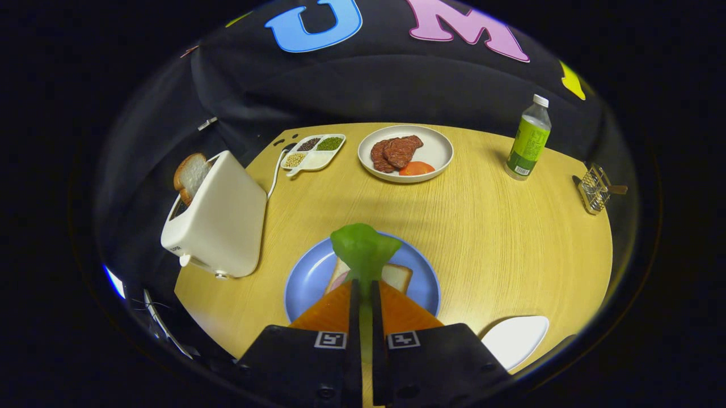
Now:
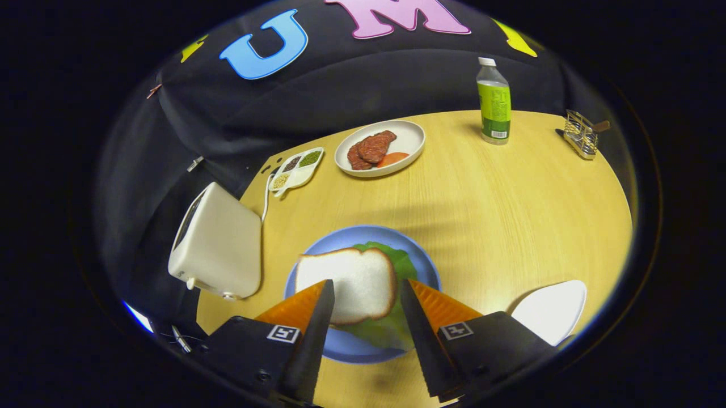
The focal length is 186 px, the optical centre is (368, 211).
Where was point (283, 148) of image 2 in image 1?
[300, 125]
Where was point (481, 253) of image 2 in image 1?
[476, 277]
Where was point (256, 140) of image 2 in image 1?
[275, 111]
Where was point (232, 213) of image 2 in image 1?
[240, 187]
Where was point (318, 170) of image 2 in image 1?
[336, 158]
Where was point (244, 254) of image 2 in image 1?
[245, 234]
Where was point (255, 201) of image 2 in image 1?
[263, 174]
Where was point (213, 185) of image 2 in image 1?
[226, 153]
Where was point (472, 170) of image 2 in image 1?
[487, 198]
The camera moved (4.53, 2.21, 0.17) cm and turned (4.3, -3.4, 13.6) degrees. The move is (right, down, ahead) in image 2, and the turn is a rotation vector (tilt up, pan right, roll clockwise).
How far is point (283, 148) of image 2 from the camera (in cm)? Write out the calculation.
Match in image 1: (300, 125)
Lens distortion: too large to triangulate
Depth by eye ≈ 67.0 cm
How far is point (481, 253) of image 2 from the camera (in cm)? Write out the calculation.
Match in image 1: (476, 277)
Lens distortion: too large to triangulate
Depth by eye ≈ 19.2 cm
